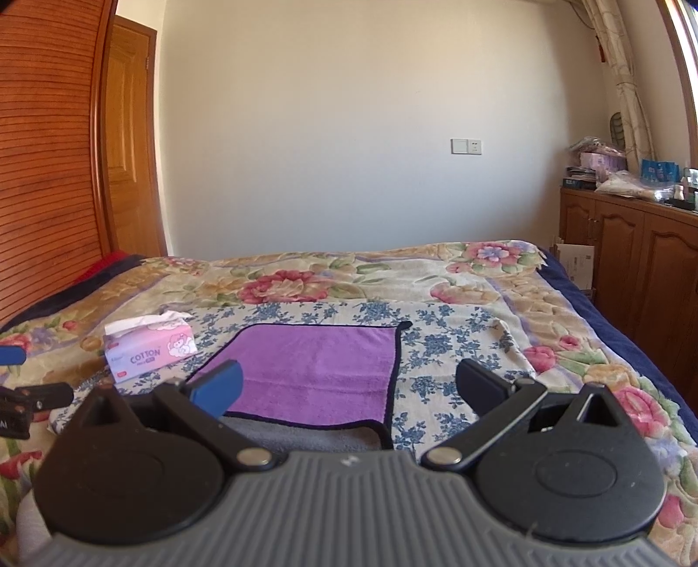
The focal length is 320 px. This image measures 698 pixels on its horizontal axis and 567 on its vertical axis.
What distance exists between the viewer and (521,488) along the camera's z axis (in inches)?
1.68

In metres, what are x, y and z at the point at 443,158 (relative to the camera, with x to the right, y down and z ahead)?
(0.507, -0.692, 1.623)

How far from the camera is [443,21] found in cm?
133.1

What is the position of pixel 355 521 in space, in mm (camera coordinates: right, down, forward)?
(1, 36, 40)

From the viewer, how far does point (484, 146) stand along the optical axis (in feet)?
5.126

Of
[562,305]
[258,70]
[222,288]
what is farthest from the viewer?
[258,70]

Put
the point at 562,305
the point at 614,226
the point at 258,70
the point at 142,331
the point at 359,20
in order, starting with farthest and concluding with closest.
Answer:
the point at 258,70, the point at 359,20, the point at 614,226, the point at 562,305, the point at 142,331

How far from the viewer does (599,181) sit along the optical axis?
118.5cm

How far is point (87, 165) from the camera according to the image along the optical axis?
800mm

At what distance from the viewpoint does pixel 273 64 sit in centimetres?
154.0

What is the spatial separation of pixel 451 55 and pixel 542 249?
4.120 ft

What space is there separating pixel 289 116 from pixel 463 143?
38.91 inches

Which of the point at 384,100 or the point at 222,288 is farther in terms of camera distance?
the point at 384,100

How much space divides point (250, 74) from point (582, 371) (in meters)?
2.064

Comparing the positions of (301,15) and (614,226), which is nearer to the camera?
(614,226)

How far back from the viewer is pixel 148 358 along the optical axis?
0.429 metres

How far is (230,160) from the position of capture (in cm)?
177.3

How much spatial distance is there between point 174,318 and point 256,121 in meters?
1.604

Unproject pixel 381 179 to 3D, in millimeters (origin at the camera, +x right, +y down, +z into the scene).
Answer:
(172, -586, 1709)

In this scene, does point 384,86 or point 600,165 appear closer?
point 600,165

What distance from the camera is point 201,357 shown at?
48.7 centimetres

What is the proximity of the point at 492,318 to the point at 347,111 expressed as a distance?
1.487 metres

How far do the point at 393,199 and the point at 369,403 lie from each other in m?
1.522
